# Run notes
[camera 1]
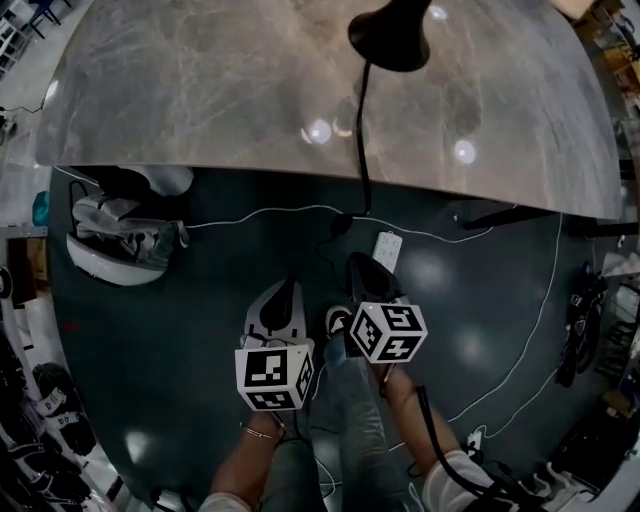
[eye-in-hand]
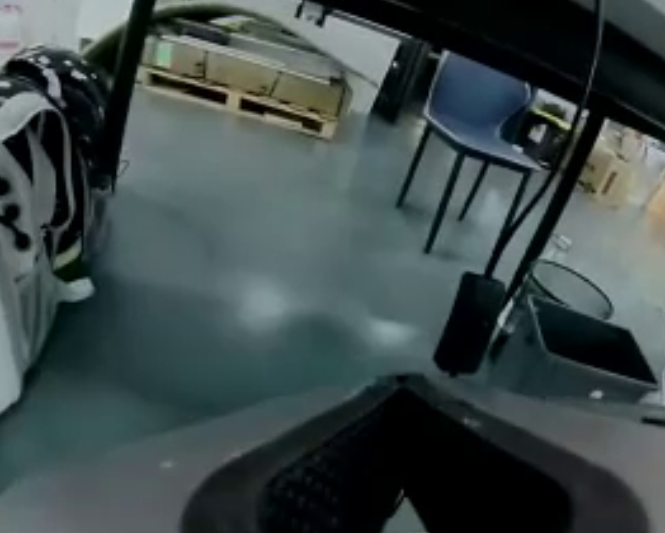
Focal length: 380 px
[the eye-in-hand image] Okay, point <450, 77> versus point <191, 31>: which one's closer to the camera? Point <450, 77>
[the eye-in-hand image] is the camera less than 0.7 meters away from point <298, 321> Nope
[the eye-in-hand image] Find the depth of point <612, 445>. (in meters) Roughly 0.06 meters
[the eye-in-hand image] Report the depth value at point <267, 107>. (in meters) Roughly 2.04 meters
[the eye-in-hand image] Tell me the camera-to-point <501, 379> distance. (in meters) Roughly 0.73 meters
